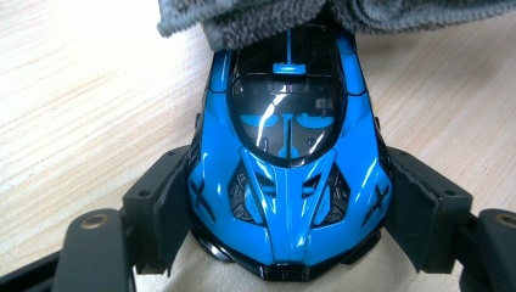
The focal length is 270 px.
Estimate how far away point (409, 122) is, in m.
0.124
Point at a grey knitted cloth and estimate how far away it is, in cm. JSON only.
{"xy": [241, 21], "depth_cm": 8.7}
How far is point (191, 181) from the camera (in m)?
0.076
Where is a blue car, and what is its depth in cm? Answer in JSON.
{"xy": [291, 185], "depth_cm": 7.4}
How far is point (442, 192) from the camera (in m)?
0.060
